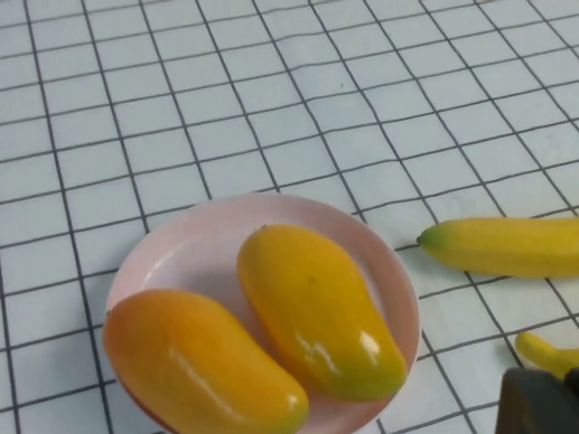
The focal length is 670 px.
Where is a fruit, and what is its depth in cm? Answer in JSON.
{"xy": [184, 357], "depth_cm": 34.1}
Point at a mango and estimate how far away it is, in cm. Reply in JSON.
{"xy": [304, 285], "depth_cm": 36.4}
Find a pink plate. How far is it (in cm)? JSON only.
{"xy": [189, 254], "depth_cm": 45.0}
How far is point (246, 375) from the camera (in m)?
0.340
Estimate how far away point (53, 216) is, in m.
0.475
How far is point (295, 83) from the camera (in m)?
0.553
